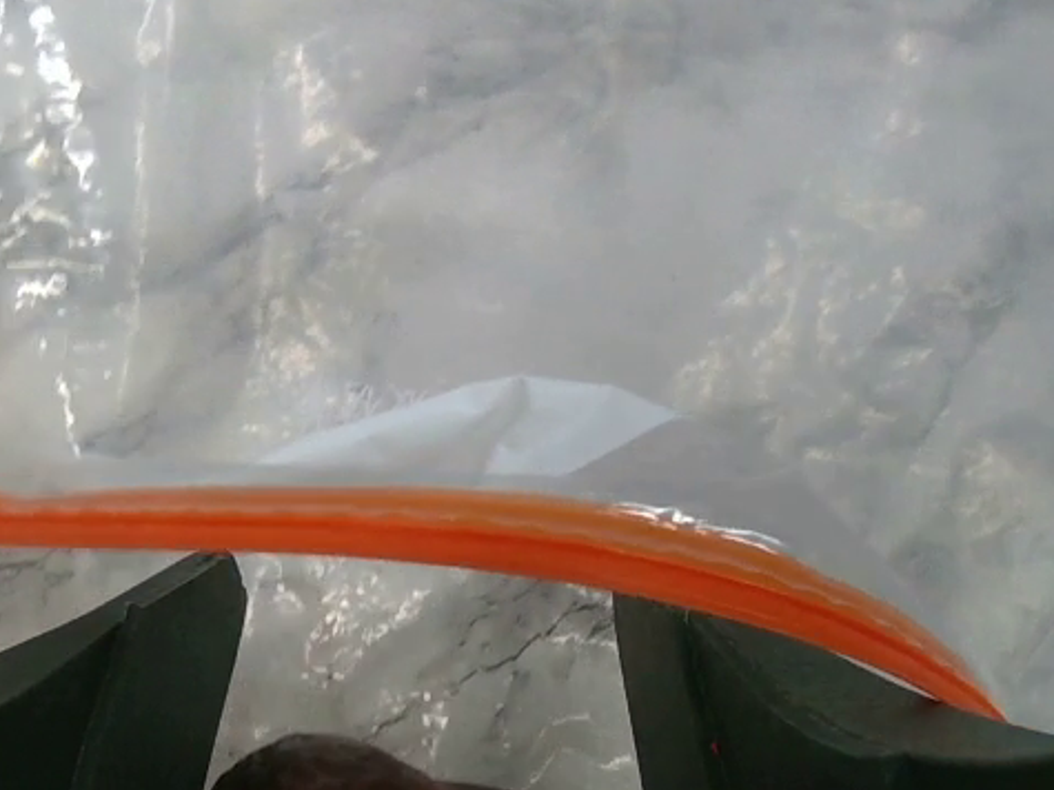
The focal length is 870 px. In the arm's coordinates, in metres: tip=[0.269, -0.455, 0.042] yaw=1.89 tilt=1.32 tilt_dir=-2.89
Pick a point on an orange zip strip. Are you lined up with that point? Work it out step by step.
Orange zip strip: at (38, 524)
Spot straight below the gripper: (396, 603)
Offset right in the image ≈ -0.068 m
Offset up in the image ≈ 0.010 m
Image right, in the arm's axes = (cos(yaw), sin(yaw)) = (cos(1.89), sin(1.89)) = (-0.314, 0.949)
Image up, in the arm's axes = (-sin(yaw), cos(yaw)) = (-0.949, -0.314)
Move = offset right · image right + offset up · image up = -0.068 · (-0.314, 0.949) + 0.010 · (-0.949, -0.314) = (0.012, -0.068) m
Goal = tip + move = (0.269, -0.455) + (0.012, -0.068) = (0.281, -0.523) m
Distance to move = √(0.012² + (-0.068)²) = 0.069 m
Lined up (within 0.02 m)? 0.069 ≥ 0.02, so no
